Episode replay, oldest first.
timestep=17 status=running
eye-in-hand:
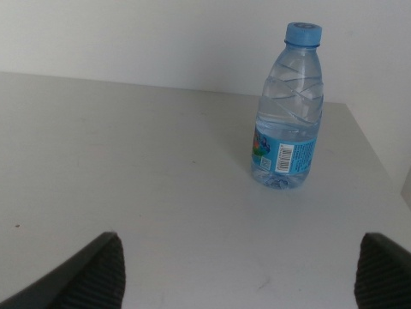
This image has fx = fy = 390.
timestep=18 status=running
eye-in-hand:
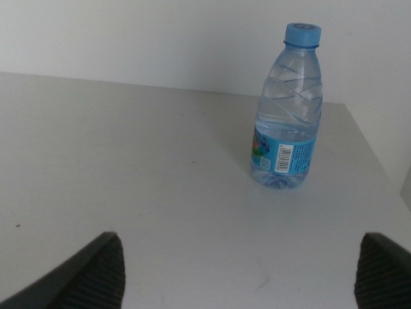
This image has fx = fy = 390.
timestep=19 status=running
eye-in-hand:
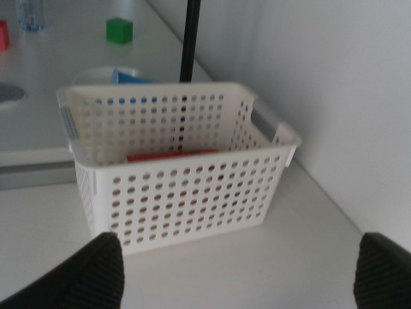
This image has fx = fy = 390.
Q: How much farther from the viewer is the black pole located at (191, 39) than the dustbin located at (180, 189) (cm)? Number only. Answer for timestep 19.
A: 12.9
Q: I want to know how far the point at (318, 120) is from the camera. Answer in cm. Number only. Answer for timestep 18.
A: 38.8
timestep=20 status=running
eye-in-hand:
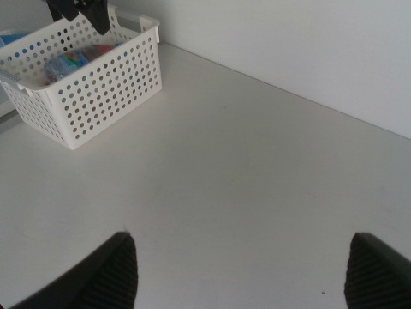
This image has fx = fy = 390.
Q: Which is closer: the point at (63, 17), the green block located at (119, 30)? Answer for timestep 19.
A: green block located at (119, 30)
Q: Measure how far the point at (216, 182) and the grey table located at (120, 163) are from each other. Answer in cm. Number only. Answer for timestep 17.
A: 11.1
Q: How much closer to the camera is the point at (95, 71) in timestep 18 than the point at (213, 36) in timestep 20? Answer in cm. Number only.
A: 22.2
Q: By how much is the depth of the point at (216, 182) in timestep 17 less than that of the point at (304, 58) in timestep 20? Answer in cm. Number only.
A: 30.1
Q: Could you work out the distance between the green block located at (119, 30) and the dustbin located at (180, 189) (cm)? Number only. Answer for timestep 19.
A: 69.9
